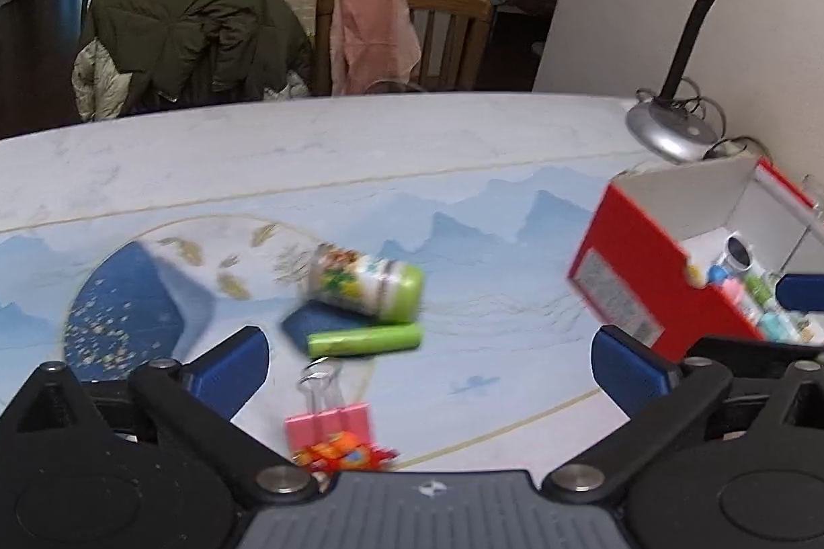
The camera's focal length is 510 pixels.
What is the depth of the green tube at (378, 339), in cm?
36.1
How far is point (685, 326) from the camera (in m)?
0.327
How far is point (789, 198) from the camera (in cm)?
46.7
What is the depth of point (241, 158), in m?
0.504
